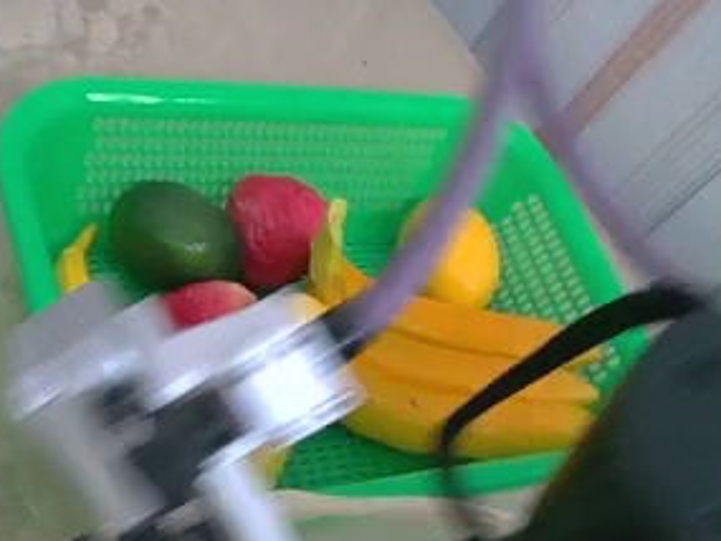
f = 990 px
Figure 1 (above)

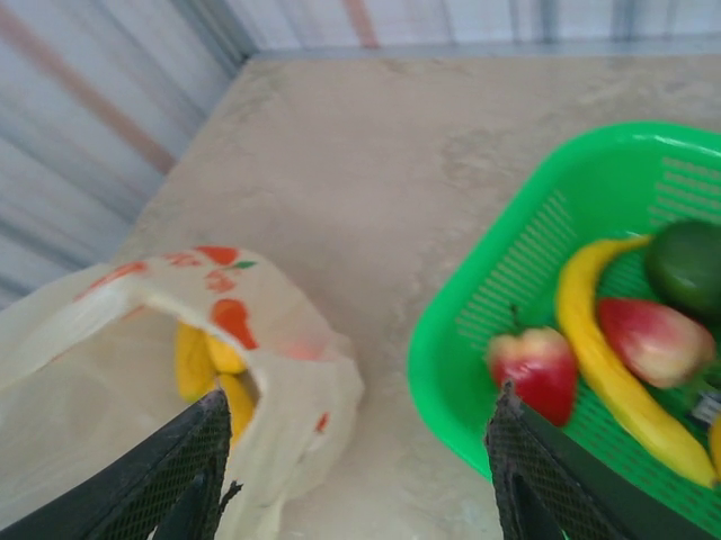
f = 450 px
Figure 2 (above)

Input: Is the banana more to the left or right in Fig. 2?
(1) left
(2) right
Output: (2)
